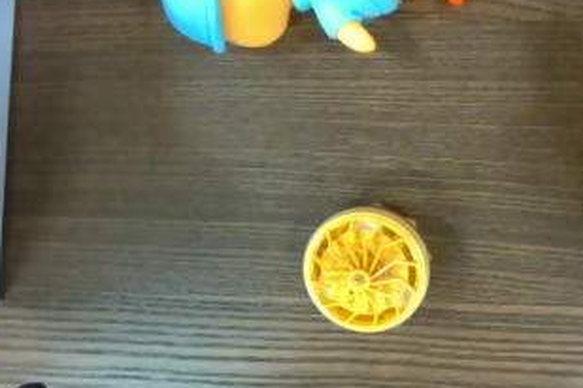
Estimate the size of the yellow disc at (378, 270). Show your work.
Real size ≈ 5.1 cm
Endpoints: (304, 270), (429, 270)
Apparent size = 429 − 304 = 125 px
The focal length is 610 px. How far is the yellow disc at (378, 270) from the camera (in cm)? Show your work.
Depth = focal length × real size / apparent size = 610 × 5.1 / 125 = 24.9 cm
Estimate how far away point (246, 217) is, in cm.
27.8
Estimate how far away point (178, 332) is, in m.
0.29
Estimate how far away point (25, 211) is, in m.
0.30
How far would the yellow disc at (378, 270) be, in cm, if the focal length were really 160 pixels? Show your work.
Depth = focal length × real size / apparent size = 160 × 5.1 / 125 = 6.5 cm
